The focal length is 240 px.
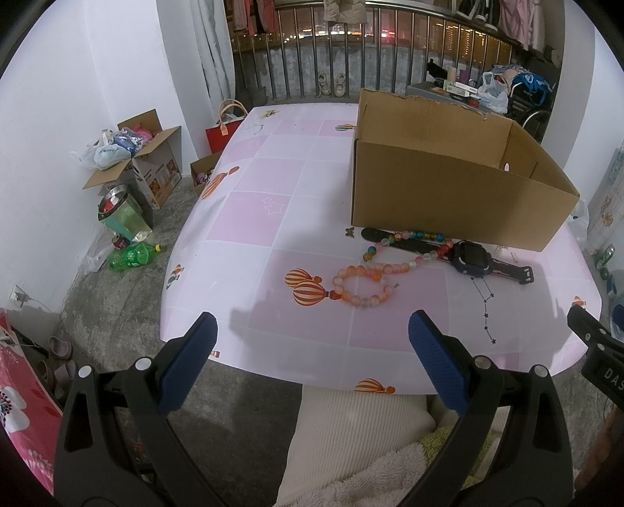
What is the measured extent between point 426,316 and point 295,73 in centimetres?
251.2

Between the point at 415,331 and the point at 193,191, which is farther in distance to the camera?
the point at 193,191

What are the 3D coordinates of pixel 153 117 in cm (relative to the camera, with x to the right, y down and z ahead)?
(-86.2, -70.6, 92.7)

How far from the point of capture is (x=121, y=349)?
2.049 feet

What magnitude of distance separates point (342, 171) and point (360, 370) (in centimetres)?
28.8

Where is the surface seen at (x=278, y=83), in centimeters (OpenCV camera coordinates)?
(-35.4, -166.7, 198.2)

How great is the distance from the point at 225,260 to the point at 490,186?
30.4 cm

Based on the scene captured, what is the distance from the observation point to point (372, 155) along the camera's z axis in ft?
0.671

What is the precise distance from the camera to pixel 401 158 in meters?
0.198

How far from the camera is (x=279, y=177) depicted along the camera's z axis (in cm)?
36.2

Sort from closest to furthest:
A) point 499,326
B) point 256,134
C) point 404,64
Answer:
point 499,326, point 256,134, point 404,64

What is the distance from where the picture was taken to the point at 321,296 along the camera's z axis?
0.766 feet

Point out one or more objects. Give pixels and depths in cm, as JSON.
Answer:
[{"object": "desk", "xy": [241, 218], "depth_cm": 31.1}, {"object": "watch", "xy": [472, 255], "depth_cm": 22.9}]

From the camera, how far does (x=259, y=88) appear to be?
2.005 meters

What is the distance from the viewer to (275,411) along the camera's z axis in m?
0.540

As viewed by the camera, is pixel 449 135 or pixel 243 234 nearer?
pixel 243 234

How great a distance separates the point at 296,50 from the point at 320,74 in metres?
0.347

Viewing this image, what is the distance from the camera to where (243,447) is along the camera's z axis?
46.8 centimetres
